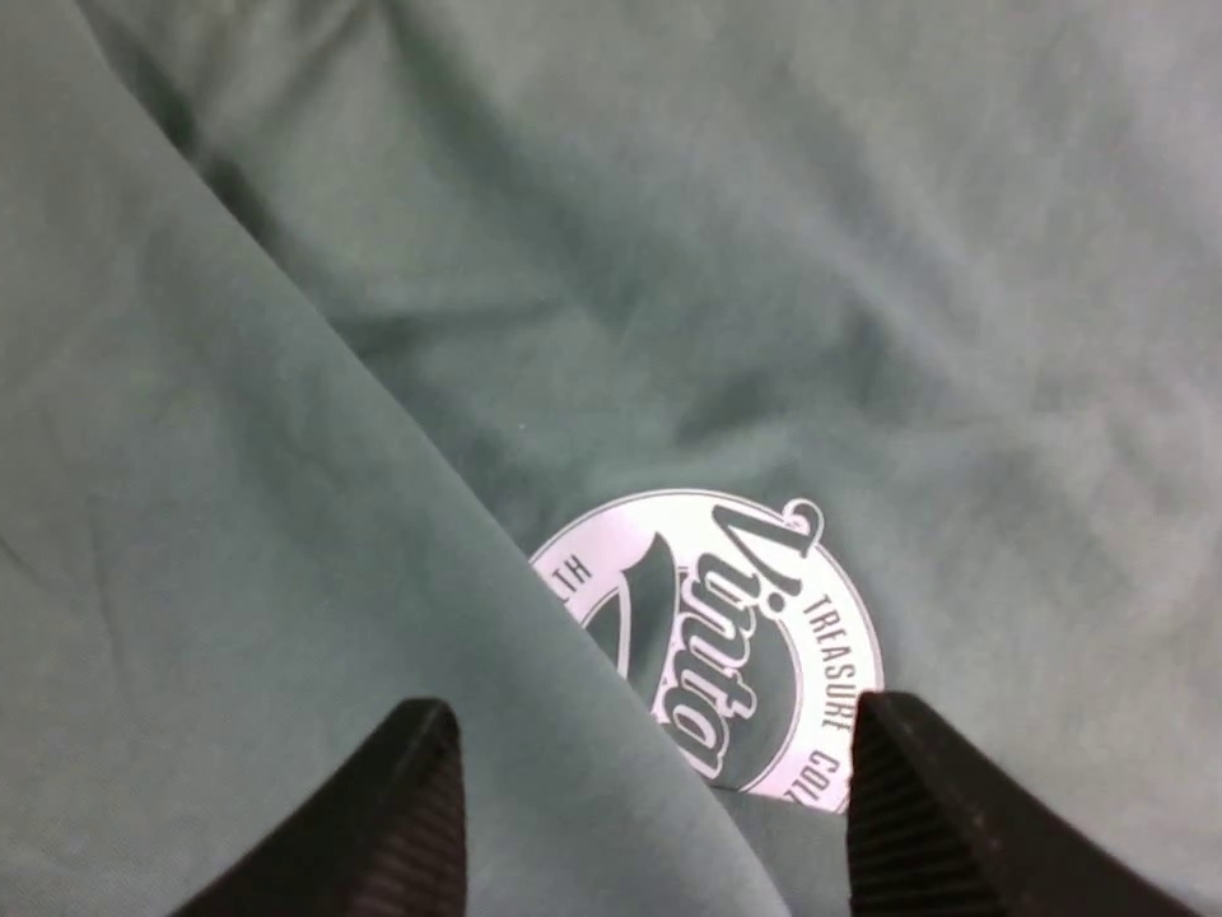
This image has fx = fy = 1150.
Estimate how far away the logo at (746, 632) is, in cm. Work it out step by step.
True span ≈ 5.0 cm
Edge pixels: (652, 708), (835, 563)
Span in pixels = √((835 − 652)² + (708 − 563)²) = 233 px
Depth = focal length × true span ÷ span in pixels = 1150 × 5.0 ÷ 233 = 24.7 cm
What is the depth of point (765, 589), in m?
0.245
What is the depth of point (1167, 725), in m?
0.248
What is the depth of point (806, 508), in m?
0.247
